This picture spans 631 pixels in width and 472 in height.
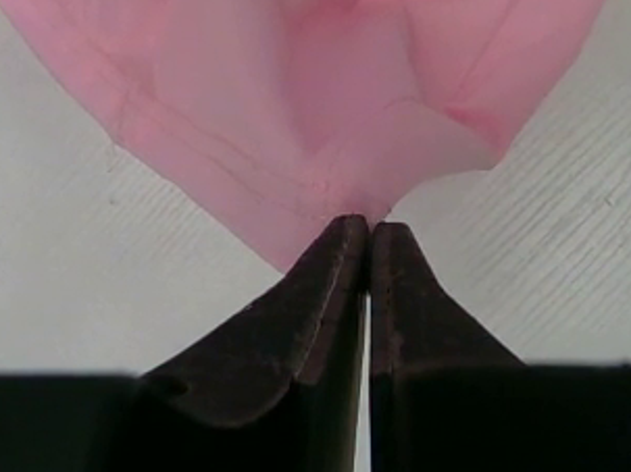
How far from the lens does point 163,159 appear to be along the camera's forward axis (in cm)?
30.8

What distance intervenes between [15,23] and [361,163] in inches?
5.70

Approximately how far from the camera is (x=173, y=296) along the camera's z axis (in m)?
0.339

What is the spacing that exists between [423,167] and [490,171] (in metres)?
0.040

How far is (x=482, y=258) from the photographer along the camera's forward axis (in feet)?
1.053

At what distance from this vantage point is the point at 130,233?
33.6 centimetres

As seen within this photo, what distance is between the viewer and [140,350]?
1.134 feet

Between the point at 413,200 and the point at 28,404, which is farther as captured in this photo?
the point at 413,200

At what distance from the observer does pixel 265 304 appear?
0.104m

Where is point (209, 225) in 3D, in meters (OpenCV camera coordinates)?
(-0.041, -0.005, 0.332)

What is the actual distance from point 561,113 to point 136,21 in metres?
0.162

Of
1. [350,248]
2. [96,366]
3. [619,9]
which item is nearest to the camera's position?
[350,248]

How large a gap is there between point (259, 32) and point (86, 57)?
0.248ft

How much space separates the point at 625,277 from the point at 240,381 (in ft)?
0.884

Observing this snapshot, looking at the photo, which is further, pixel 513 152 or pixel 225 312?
pixel 225 312

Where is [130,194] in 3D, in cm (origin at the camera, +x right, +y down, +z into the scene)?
(-7.3, -1.7, 33.3)

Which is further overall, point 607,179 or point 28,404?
point 607,179

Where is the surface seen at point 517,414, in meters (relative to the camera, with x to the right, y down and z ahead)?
(0.008, 0.007, 0.033)

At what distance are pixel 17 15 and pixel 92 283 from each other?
4.29 inches

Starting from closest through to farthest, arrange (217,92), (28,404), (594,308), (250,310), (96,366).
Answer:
(28,404), (250,310), (217,92), (594,308), (96,366)

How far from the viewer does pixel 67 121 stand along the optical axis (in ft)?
1.083

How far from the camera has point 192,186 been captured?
1.018ft

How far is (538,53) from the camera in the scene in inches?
11.38
